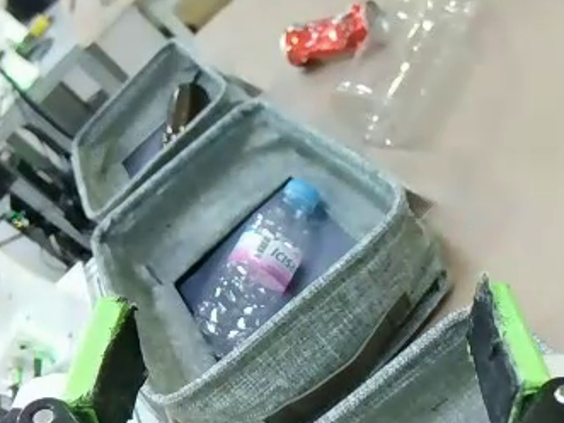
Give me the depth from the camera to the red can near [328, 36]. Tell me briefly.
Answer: Somewhere near 69.9 centimeters.
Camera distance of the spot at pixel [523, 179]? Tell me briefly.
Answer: 45.5 centimeters from the camera.
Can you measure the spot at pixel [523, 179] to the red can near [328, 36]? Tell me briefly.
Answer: Roughly 33.1 centimeters.
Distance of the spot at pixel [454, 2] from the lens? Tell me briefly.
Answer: Roughly 64.1 centimeters.
